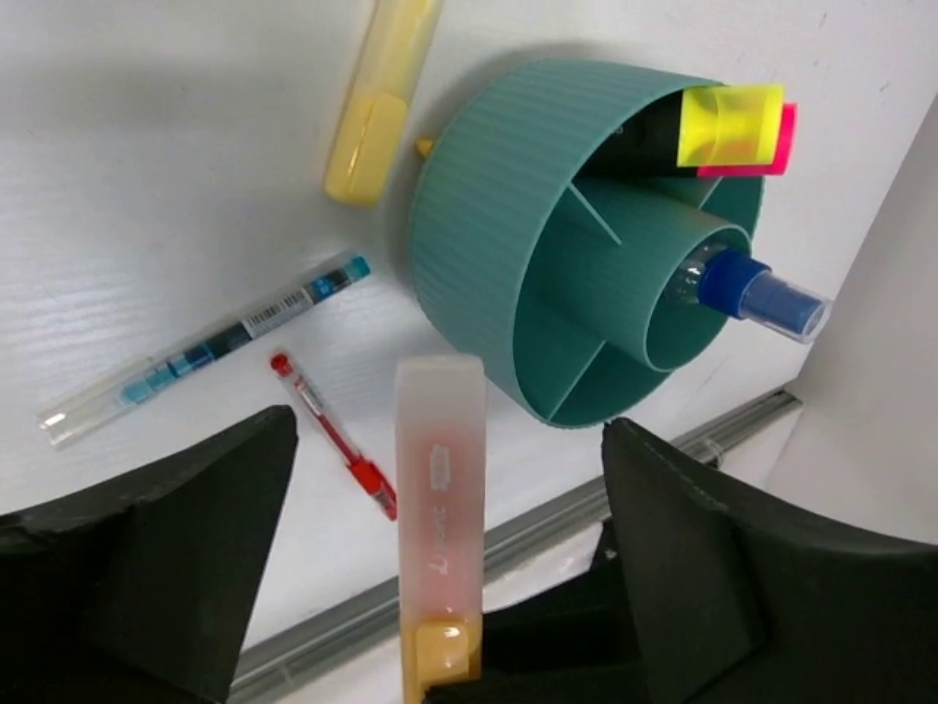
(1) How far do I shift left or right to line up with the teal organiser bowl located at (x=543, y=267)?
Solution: Right 0.04 m
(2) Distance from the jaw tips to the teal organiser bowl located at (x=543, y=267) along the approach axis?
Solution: 0.11 m
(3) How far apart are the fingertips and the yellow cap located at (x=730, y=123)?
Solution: 0.14 m
